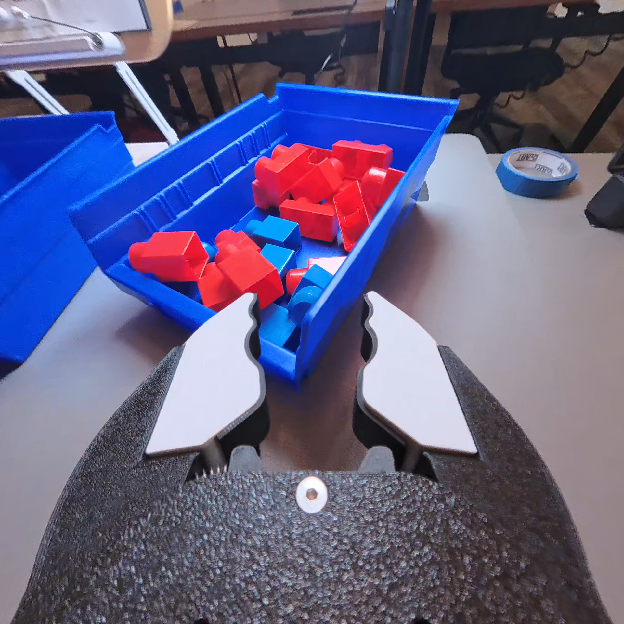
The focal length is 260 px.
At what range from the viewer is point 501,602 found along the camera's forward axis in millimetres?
38

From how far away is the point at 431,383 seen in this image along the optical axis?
3.05 inches

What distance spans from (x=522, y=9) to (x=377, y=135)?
5.446 ft

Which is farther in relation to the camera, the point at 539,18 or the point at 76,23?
the point at 539,18

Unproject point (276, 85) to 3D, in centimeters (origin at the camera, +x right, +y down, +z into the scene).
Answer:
(-4.2, -27.2, 31.5)

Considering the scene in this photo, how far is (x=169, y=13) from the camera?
26.7 centimetres

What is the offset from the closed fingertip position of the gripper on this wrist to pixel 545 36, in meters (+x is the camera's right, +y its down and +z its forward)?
(1.069, -1.251, 1.053)

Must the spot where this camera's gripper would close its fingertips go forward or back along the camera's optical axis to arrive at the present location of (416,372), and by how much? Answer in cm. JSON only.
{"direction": "back", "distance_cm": 6.3}

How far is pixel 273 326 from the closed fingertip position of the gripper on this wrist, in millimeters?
68

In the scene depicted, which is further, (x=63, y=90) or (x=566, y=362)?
(x=63, y=90)

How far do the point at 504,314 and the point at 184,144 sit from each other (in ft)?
1.090

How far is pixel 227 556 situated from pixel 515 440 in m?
0.066

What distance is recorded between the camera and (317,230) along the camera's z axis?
0.287 meters

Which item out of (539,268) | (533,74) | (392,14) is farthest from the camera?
(533,74)

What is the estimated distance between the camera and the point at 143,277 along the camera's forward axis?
0.221m

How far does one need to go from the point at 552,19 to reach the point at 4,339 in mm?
2064

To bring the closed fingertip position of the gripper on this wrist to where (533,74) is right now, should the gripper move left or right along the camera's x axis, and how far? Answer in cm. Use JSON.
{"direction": "right", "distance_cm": 113.8}

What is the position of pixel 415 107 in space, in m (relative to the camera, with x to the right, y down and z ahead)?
(0.105, -0.206, 0.264)

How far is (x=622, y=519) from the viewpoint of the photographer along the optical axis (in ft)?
0.494

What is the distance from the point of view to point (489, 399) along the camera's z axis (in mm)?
73

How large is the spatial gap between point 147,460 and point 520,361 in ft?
0.822

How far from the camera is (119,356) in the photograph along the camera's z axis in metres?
0.238

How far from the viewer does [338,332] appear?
0.766ft

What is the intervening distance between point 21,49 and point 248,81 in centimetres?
352.4

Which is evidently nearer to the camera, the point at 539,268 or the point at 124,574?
the point at 124,574

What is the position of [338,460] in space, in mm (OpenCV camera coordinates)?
(18, 101, 178)

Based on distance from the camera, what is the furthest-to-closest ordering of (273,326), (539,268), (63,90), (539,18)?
(63,90), (539,18), (539,268), (273,326)
